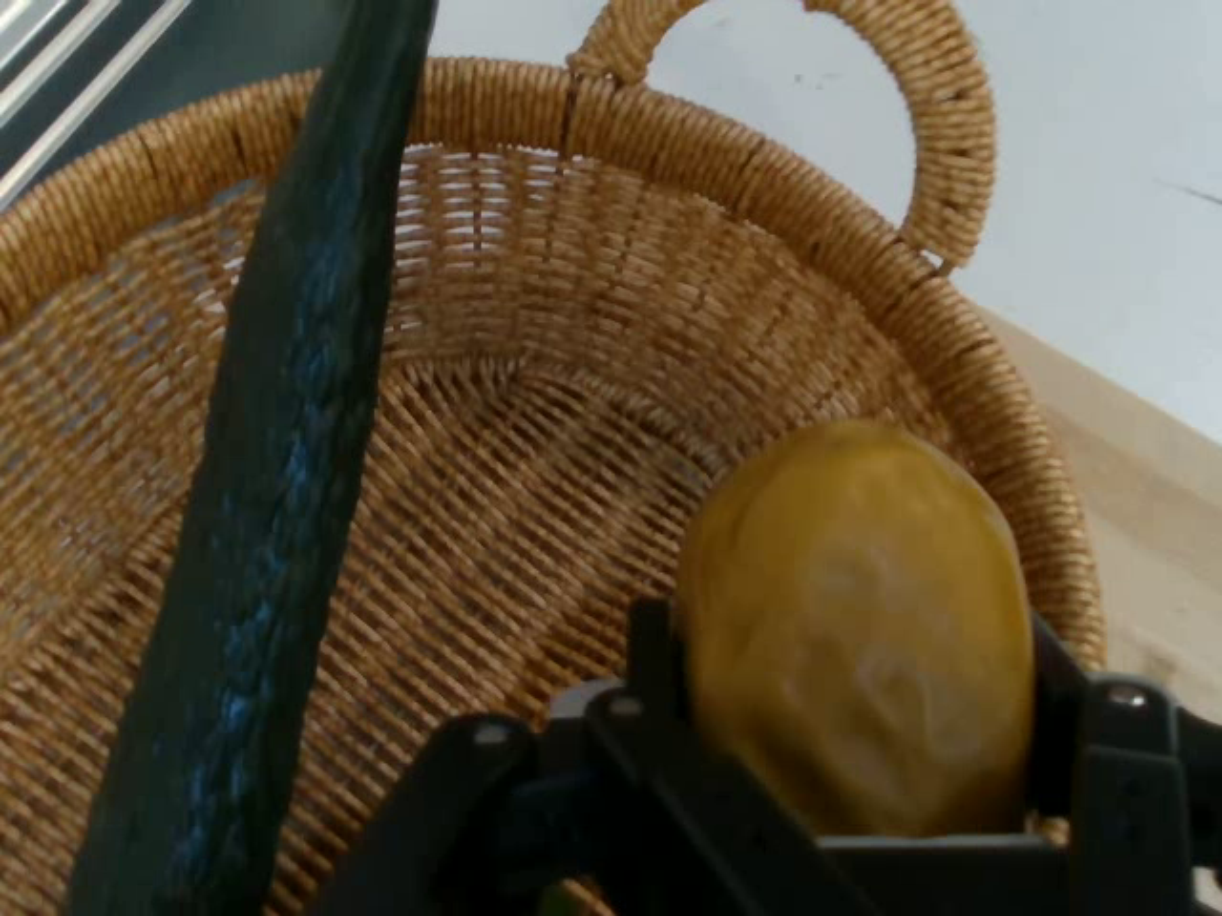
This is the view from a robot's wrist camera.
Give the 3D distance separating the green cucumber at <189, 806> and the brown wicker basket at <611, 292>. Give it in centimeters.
17.4
